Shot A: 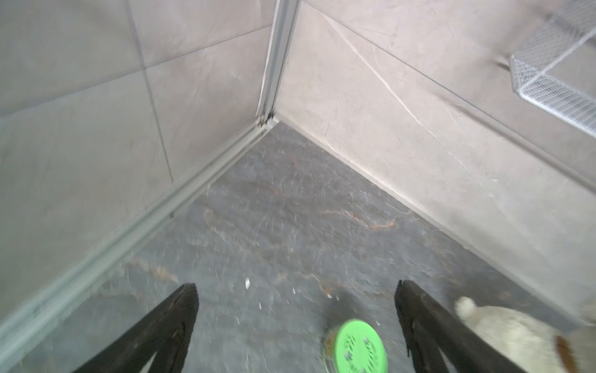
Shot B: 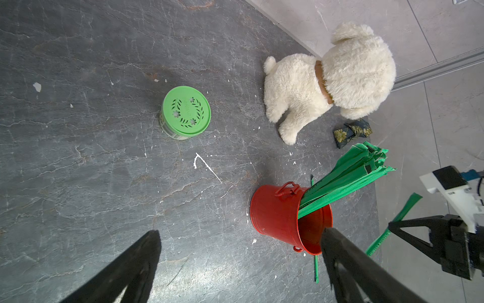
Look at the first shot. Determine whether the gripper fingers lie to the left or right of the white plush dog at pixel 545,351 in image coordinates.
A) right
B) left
B) left
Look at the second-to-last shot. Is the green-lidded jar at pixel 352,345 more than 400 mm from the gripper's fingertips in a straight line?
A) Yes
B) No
B) No
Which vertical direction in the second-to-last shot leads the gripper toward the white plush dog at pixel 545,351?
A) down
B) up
A) down
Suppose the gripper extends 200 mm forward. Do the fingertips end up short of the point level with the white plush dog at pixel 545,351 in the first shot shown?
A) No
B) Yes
A) No
